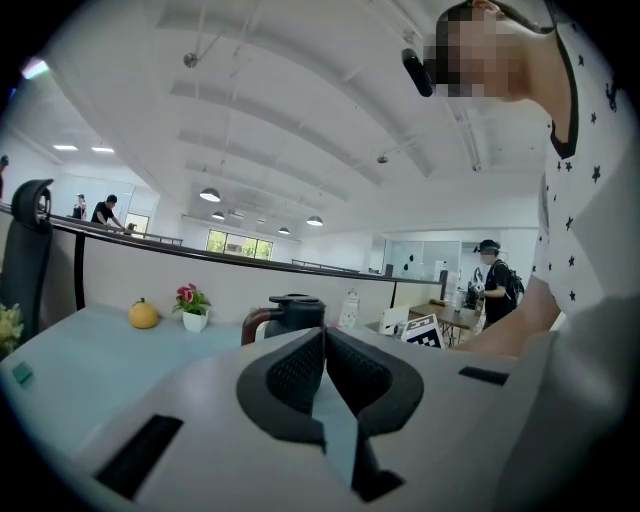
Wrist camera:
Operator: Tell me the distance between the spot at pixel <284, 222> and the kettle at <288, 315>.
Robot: Approximately 6.06m
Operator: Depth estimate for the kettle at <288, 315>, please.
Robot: Approximately 0.26m
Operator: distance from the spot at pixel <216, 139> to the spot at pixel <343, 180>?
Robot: Approximately 3.78m
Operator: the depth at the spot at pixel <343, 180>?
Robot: Approximately 4.41m
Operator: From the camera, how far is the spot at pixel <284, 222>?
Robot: Approximately 5.96m
